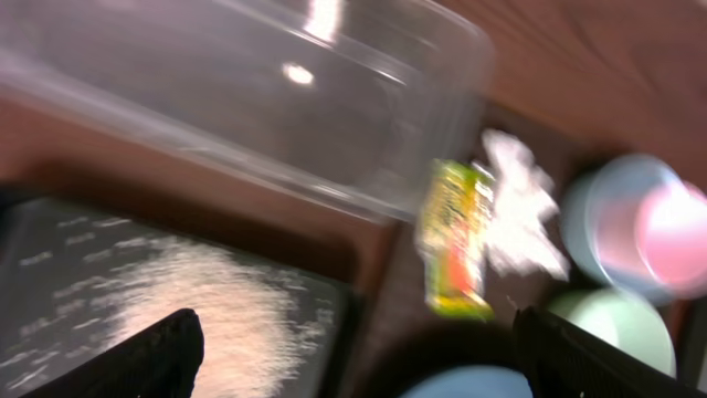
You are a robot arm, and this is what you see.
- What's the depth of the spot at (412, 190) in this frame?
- About 317 mm.
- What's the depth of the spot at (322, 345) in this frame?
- About 298 mm.
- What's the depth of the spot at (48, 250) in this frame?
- About 259 mm.
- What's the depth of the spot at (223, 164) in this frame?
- About 287 mm.
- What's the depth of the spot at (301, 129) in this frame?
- About 301 mm.
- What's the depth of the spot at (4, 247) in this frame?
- About 254 mm.
